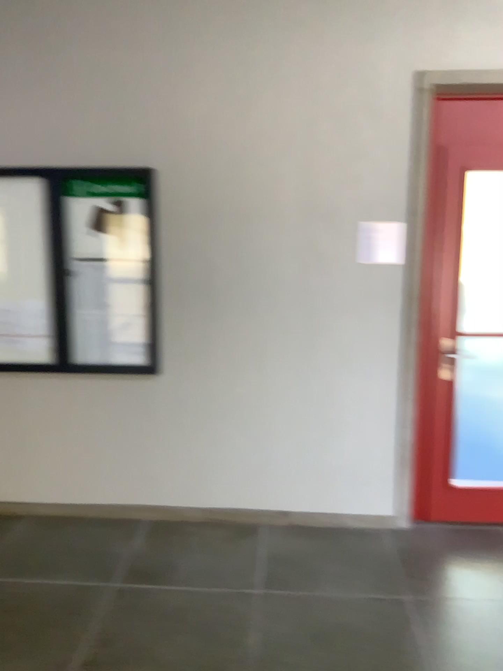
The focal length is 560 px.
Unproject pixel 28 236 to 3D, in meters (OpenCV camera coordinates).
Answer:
(-1.24, -0.52, 3.16)

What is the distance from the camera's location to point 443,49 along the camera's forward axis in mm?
2869

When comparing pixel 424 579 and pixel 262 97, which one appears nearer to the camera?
pixel 424 579

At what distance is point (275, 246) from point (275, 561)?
5.37ft

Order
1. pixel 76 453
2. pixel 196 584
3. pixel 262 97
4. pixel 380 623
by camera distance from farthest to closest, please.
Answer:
1. pixel 76 453
2. pixel 262 97
3. pixel 196 584
4. pixel 380 623

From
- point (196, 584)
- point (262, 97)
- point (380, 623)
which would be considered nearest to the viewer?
point (380, 623)

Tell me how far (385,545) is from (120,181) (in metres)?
2.42

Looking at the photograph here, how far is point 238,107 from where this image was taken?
2.99m

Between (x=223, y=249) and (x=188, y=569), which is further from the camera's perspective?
(x=223, y=249)

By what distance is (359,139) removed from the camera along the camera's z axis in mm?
2961

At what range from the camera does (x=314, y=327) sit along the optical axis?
123 inches

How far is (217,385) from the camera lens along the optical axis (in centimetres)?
321

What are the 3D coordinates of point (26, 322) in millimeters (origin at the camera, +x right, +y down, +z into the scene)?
(-1284, -33, 3234)

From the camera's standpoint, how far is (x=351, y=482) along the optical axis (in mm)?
3229

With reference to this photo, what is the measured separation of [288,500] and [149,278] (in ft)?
4.95

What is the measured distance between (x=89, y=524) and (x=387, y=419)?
1792 mm

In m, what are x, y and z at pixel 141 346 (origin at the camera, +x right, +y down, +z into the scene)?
(-0.62, 0.10, 3.21)

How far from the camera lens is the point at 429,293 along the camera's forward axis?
3113mm

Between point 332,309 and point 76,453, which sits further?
point 76,453

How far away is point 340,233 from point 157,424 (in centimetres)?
150

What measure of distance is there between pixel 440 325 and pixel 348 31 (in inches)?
63.6

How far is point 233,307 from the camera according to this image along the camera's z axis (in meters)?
3.14

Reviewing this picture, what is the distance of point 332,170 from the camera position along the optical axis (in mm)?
2994
